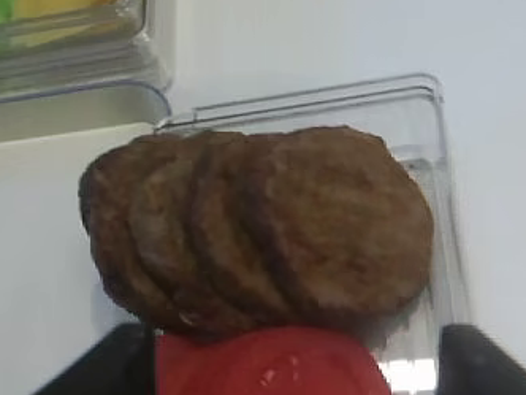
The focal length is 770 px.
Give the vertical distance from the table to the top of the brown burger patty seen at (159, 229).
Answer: Around 7.8 cm
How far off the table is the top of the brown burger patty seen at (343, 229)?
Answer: Around 6.9 cm
